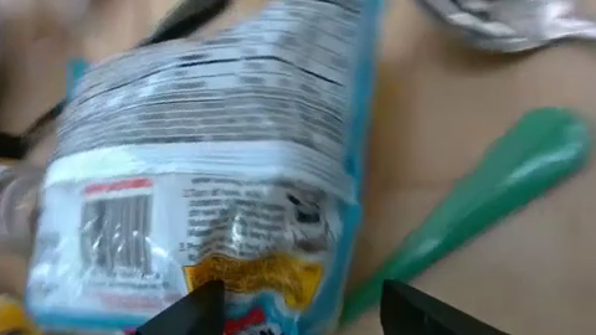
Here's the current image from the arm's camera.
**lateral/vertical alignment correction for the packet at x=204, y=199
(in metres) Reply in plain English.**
You'd go 0.025 m left and 0.028 m up.

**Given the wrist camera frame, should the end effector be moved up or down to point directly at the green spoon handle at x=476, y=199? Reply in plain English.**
Looks like up.

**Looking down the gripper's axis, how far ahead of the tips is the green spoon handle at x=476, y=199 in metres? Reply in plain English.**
Estimated 0.017 m.

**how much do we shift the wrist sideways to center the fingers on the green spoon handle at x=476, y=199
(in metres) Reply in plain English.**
0.051 m right, approximately.

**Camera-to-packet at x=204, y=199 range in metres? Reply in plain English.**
Roughly 0.097 m.

